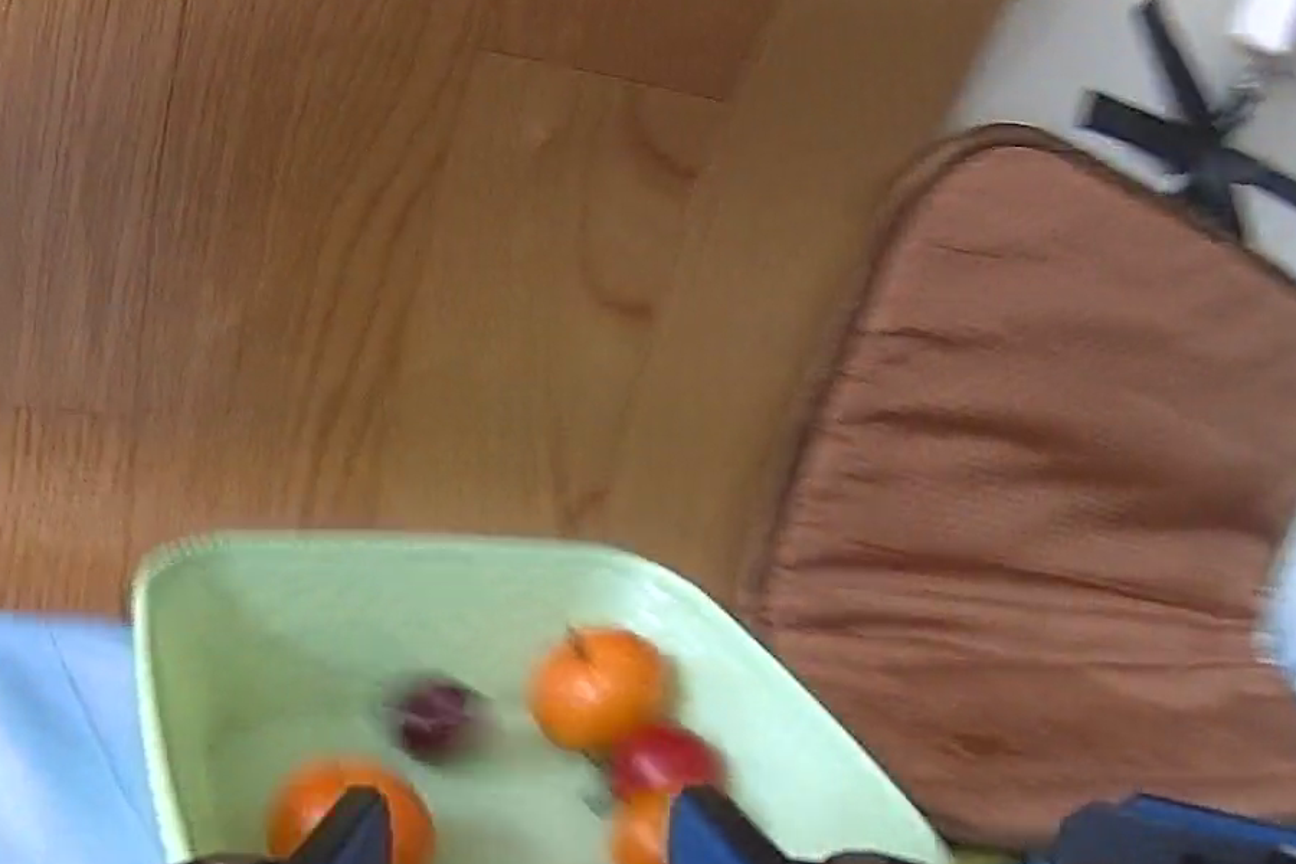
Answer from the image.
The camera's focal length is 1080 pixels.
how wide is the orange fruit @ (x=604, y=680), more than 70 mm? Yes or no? No
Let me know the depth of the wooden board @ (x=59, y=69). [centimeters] 27.4 cm
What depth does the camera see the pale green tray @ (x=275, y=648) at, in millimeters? 306 mm
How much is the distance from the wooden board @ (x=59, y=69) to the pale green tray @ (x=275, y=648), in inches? 7.4 in
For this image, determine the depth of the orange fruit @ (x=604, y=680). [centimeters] 31.1 cm
